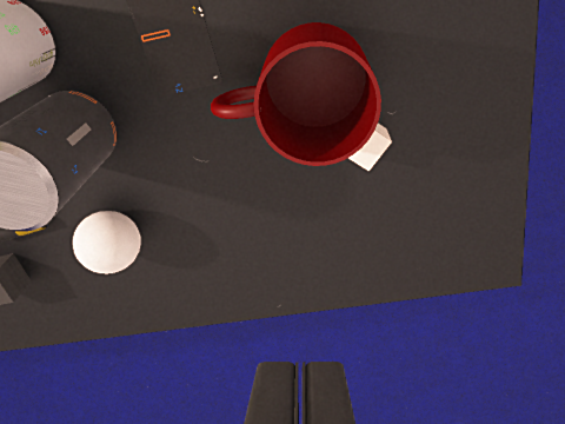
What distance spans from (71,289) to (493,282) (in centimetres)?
43.6

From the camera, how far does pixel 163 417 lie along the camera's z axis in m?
1.845

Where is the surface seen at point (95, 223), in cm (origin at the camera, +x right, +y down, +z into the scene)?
(-16.1, 1.0, 43.4)

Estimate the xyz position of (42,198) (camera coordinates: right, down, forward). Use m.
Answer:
(-0.155, -0.009, 0.328)

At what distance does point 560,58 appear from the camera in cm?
115.0

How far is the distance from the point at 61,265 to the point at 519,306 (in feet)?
4.694

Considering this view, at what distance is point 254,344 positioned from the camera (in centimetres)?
164.8

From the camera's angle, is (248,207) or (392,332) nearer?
(248,207)

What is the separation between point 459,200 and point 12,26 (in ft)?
1.258

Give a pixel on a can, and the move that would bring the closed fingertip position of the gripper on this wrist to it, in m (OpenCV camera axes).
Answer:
(34, 161), offset (-0.160, -0.077, 0.196)

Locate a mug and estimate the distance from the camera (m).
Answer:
(311, 95), 0.405 m

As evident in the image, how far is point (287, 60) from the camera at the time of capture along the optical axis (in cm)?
39.2

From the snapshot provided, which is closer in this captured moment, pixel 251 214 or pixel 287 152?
pixel 287 152

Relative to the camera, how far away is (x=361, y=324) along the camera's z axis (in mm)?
1586

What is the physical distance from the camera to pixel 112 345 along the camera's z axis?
1.676m

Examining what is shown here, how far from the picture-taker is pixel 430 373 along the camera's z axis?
168.3cm

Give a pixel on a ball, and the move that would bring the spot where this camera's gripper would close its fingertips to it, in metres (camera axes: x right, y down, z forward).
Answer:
[106,242], offset (-0.154, -0.020, 0.307)

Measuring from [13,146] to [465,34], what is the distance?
0.332m

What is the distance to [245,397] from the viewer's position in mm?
1776
